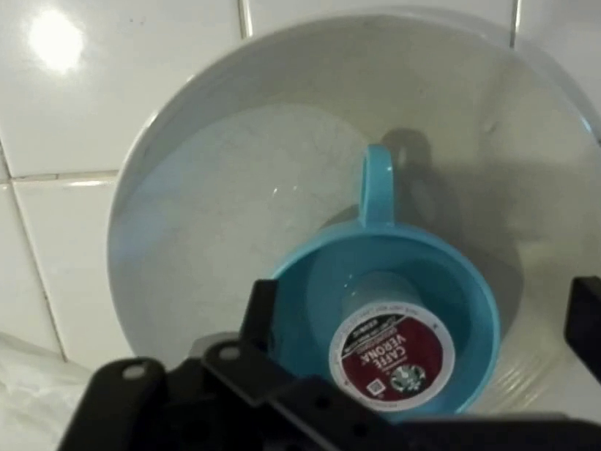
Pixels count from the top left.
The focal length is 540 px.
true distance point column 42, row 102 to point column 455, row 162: 17.8cm
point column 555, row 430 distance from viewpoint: 9.1cm
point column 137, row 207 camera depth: 22.2cm
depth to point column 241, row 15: 21.8cm
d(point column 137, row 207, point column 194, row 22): 7.8cm
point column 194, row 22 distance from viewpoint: 21.9cm
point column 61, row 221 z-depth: 25.4cm
